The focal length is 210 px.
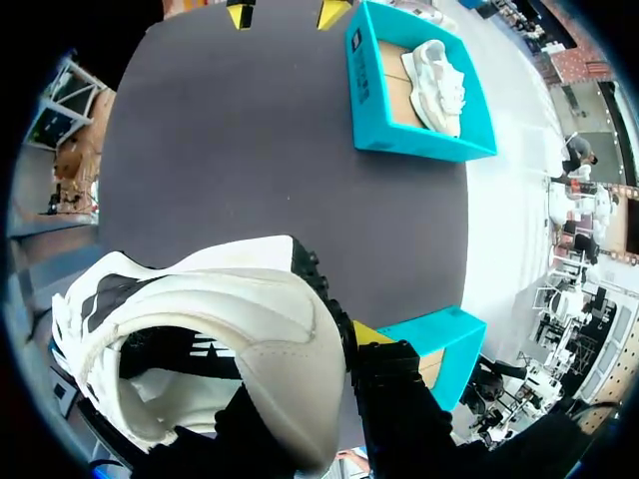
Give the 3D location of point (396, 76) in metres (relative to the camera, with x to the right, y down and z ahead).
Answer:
(0.157, -0.424, 0.383)

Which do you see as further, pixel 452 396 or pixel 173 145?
pixel 452 396

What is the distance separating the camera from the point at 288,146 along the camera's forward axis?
0.362 m

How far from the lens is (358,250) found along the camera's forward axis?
0.429 meters

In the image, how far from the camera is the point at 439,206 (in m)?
0.466

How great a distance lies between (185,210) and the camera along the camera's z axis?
0.328 m

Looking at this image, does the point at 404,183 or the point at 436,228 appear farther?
the point at 436,228

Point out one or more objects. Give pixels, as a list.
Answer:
- shoe (200, 328)

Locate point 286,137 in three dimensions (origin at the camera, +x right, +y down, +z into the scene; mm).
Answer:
(-92, -207, 358)

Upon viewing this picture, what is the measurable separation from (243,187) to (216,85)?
25.4 centimetres

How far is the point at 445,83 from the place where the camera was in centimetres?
31.0

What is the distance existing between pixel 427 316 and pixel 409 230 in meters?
0.243

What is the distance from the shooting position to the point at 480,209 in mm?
602

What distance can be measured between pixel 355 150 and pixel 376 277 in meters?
0.275

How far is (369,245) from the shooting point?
0.434m

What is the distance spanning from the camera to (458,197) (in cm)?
47.9

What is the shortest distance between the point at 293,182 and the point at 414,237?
11.51 inches

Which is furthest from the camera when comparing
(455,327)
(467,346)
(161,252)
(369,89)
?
(467,346)
